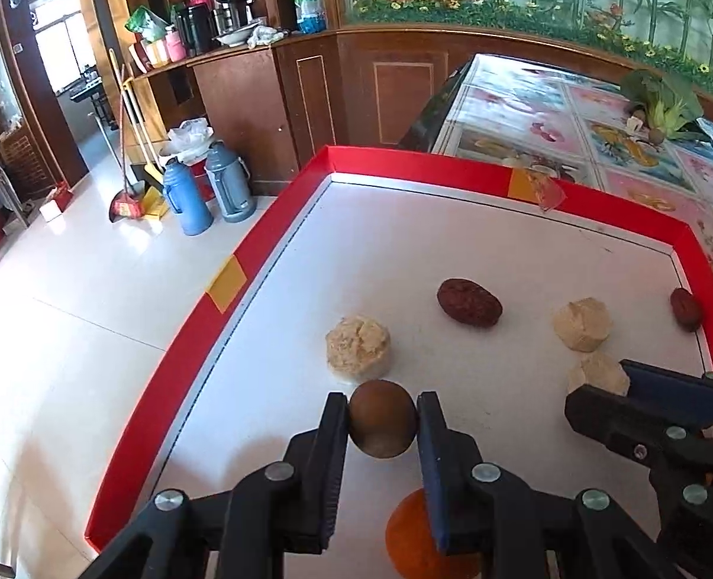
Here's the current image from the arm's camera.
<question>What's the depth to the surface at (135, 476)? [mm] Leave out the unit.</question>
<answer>110</answer>
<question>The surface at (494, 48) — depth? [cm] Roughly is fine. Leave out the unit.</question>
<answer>95</answer>
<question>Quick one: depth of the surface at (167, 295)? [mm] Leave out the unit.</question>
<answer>1260</answer>
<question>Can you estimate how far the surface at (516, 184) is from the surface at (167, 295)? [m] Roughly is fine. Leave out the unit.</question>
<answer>1.34</answer>
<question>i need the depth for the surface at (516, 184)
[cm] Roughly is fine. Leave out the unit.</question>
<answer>20</answer>
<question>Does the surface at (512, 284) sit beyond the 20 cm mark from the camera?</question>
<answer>Nope.</answer>
